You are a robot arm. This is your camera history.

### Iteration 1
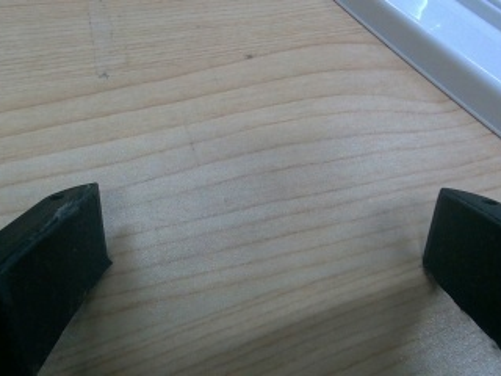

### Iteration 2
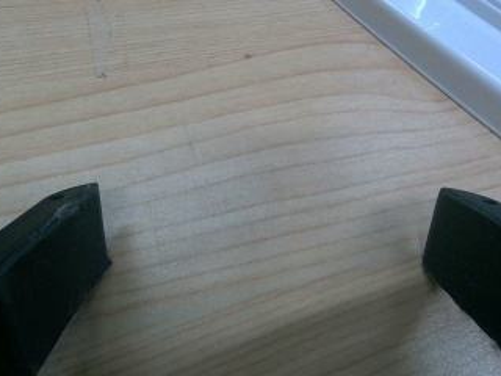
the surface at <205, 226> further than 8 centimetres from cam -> yes
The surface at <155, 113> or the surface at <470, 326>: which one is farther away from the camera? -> the surface at <155, 113>
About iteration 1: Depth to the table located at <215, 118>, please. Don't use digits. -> twelve centimetres
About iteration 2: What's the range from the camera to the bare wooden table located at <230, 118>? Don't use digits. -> twelve centimetres
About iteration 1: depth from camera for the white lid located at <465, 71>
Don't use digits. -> twelve centimetres
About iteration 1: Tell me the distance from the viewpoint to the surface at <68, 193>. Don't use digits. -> eight centimetres
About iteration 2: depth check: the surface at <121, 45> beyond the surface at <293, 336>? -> yes
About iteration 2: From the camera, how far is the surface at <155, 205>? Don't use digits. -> ten centimetres
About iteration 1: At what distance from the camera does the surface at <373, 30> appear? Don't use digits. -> fourteen centimetres
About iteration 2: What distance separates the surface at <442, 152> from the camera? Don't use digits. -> twelve centimetres
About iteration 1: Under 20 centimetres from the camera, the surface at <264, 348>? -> yes
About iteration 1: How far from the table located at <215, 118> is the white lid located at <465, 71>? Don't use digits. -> nine centimetres
